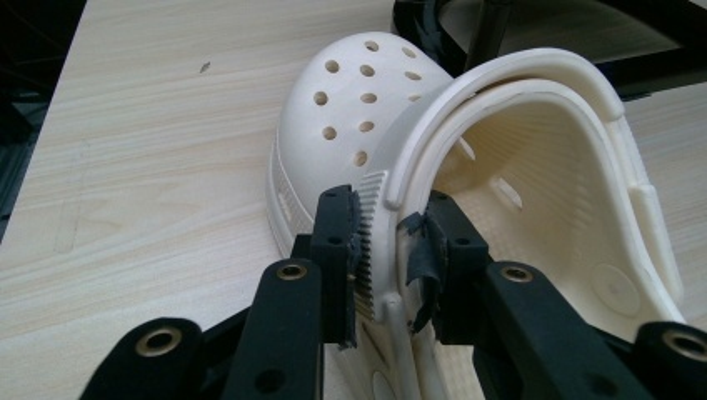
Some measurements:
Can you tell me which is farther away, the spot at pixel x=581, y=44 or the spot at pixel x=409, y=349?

spot at pixel x=581, y=44

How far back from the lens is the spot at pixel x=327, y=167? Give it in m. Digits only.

0.144

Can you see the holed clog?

Yes.

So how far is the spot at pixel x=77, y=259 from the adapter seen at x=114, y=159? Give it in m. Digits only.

Adapter not visible.

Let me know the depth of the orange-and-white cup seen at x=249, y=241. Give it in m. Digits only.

Not in view.

